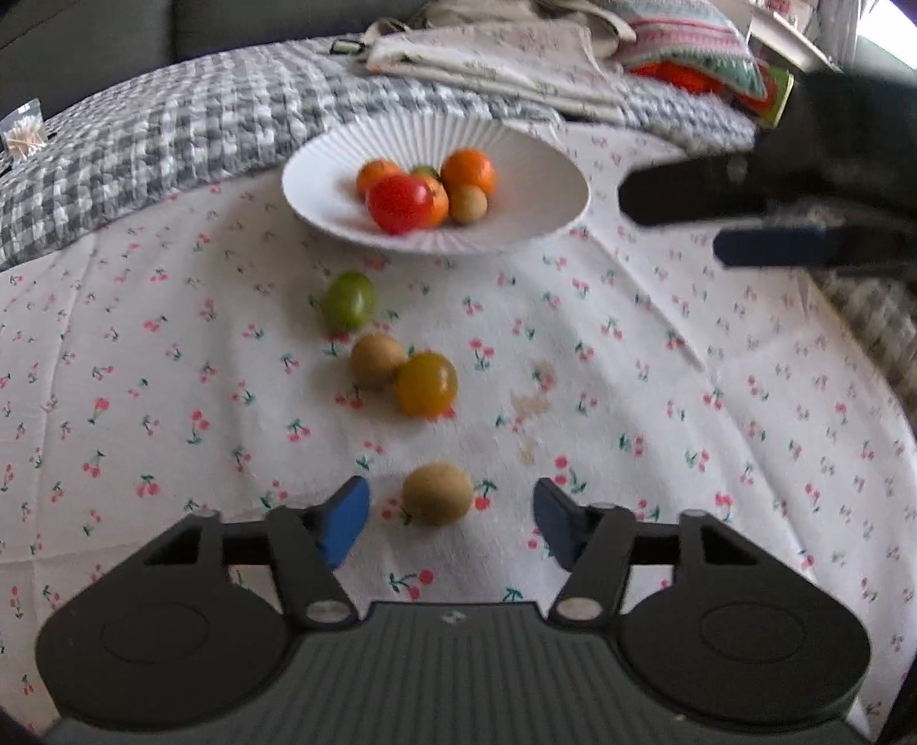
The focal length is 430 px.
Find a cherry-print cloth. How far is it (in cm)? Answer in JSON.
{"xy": [173, 376], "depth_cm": 20.2}
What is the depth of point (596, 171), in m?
0.359
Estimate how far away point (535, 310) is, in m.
0.246
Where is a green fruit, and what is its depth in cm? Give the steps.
Position in the image: (348, 306)
Edges: (322, 302), (374, 302)
Apparent span = 374 - 322 = 52 px
Actual span ≈ 2.8 cm
Distance = focal length * actual span / apparent span = 430 * 2.8 / 52 = 23.2 cm
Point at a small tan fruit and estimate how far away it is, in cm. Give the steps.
Position in the image: (377, 355)
Edges: (358, 386), (391, 336)
Apparent span = sqrt((391 - 358)^2 + (386 - 336)^2) = 60 px
Actual span ≈ 2.9 cm
Distance = focal length * actual span / apparent span = 430 * 2.9 / 60 = 20.8 cm
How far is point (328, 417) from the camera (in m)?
0.197
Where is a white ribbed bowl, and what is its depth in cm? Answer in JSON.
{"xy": [543, 192], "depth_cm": 28.4}
